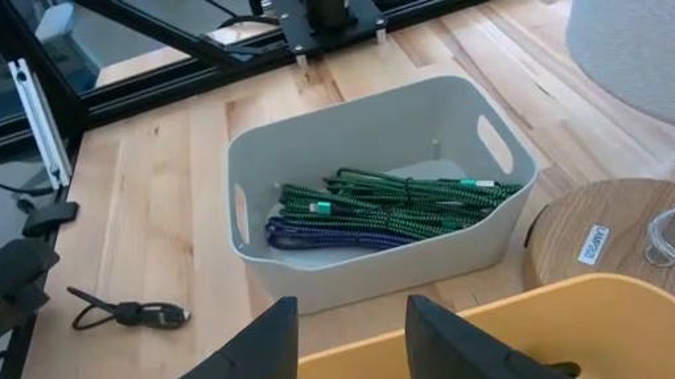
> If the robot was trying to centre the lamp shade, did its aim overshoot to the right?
No.
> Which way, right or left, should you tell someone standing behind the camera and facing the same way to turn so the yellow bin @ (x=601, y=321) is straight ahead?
Right.
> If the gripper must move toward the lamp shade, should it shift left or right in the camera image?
Right.
